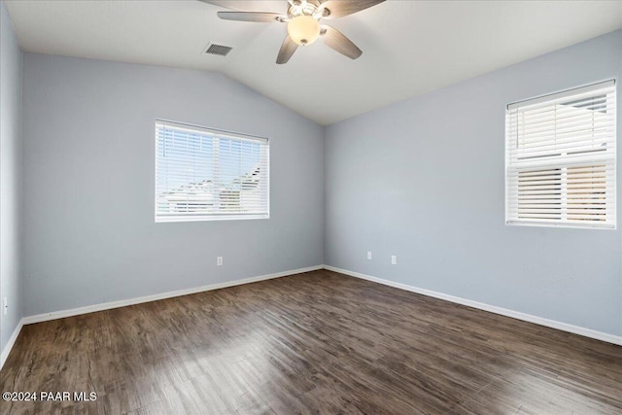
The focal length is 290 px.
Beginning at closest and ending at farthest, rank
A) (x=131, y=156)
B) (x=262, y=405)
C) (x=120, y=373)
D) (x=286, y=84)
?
(x=262, y=405) < (x=120, y=373) < (x=131, y=156) < (x=286, y=84)

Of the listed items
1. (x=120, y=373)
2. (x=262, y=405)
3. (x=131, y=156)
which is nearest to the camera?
(x=262, y=405)

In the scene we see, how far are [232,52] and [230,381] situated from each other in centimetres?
353

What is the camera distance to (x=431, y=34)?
9.29 ft

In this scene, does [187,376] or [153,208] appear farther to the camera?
[153,208]

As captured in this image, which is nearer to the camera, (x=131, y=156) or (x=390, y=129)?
(x=131, y=156)

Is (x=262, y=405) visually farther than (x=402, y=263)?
No

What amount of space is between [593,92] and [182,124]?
4.59 meters

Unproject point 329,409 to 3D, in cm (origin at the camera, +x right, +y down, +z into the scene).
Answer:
(11, 120, 171)

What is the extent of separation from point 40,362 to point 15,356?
28 centimetres

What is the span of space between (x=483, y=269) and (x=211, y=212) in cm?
365

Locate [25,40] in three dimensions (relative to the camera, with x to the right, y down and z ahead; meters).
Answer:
(-2.79, -1.63, 2.83)

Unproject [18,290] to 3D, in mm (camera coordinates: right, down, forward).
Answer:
(-2890, 817, 2863)

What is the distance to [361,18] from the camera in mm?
2727

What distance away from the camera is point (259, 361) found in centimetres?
226

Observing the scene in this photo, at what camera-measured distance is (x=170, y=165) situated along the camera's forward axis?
3902 mm

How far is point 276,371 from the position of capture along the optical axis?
6.91 feet

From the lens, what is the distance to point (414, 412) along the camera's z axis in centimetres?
169

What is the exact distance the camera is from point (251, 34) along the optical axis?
3.14 m

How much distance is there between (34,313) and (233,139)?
3.11 m

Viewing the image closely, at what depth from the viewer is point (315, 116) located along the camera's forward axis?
5.16 metres

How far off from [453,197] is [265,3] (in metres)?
2.98

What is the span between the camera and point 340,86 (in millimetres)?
4043
